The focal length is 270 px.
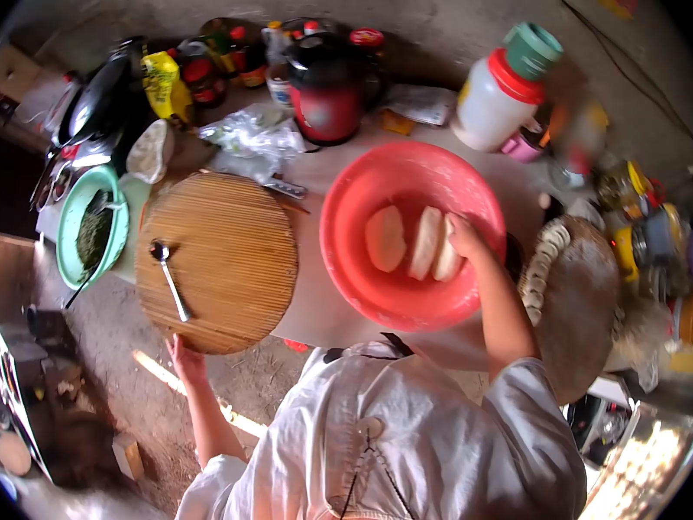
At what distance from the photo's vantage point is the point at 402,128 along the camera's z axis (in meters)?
0.62

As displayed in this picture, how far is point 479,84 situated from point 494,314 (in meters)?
0.48

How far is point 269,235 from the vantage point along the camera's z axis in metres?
0.49

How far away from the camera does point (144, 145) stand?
1.800ft

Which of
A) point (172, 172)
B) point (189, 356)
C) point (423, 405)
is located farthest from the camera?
point (172, 172)

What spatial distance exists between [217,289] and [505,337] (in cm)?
49.7

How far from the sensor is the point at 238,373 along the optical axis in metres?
1.27

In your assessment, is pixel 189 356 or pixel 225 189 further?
pixel 225 189

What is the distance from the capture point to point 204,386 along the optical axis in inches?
16.06

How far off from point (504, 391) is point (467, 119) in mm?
587

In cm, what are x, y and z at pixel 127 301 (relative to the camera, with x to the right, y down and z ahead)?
(-146.0, 28.7, 130.8)

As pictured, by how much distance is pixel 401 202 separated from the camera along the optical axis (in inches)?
25.28

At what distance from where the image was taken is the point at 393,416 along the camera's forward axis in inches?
9.04

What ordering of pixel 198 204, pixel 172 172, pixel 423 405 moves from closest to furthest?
1. pixel 423 405
2. pixel 198 204
3. pixel 172 172

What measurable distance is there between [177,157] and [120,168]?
20.0cm

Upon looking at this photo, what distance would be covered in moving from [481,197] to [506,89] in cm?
24.5

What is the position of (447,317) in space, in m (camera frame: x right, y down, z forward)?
(0.186, 0.106, 0.458)

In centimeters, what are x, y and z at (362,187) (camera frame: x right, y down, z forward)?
(3.3, -14.6, 52.5)

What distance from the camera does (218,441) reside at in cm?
33.7

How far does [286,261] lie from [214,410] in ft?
1.06

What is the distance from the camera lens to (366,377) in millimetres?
316

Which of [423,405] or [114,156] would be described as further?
[114,156]

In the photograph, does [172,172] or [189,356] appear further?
[172,172]
